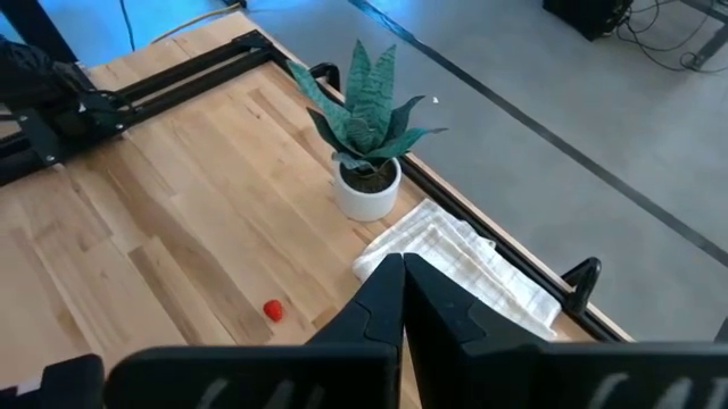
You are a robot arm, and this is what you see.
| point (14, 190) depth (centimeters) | 56.0 |
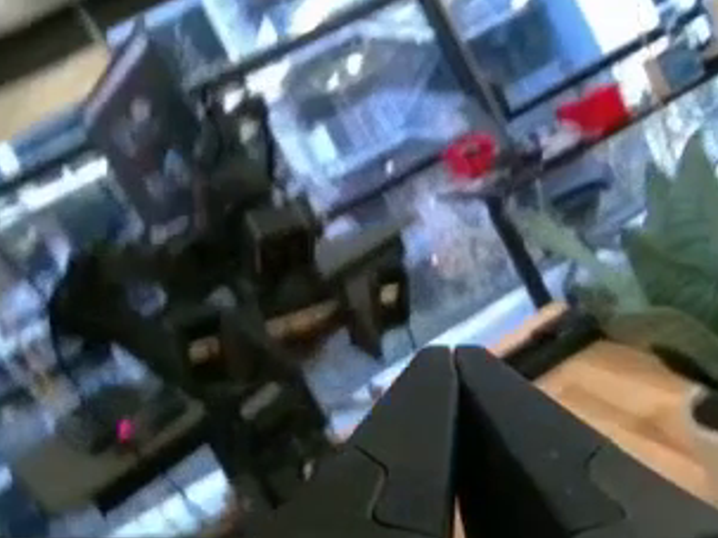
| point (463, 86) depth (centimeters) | 374.4 |
